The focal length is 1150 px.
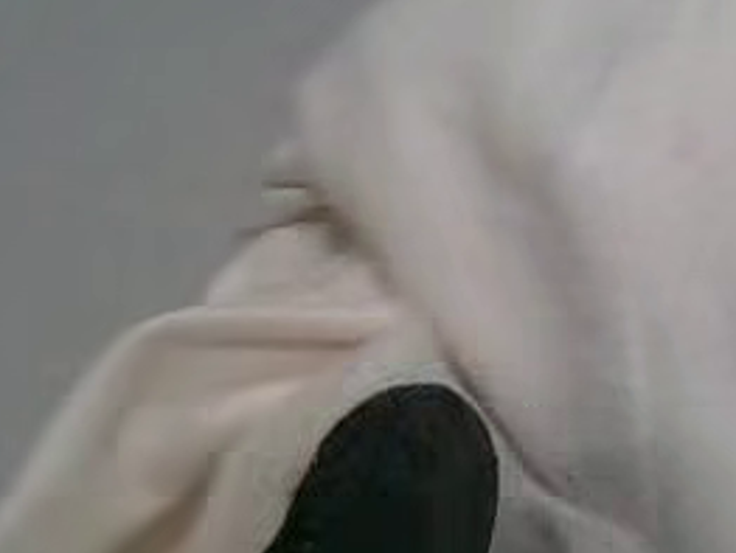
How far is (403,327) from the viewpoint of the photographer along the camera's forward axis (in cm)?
12.0

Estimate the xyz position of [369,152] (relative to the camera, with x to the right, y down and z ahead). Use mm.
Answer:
(1, -13, 129)

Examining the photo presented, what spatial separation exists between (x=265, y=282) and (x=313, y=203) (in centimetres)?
1.1

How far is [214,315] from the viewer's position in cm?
12.9

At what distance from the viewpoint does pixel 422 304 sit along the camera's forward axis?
0.119 m

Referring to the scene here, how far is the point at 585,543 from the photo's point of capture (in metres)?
0.094

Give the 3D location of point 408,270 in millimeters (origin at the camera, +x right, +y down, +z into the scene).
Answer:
(5, 0, 121)

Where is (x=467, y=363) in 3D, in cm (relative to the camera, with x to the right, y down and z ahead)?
(1.0, 0.9, 11.1)

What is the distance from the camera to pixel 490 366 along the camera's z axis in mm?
109

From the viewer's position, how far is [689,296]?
100 mm

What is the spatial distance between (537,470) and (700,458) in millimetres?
15

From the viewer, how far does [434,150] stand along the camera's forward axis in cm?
12.4

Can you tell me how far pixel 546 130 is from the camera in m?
0.115

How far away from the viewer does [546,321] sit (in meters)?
0.108

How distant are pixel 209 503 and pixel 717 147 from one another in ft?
0.207
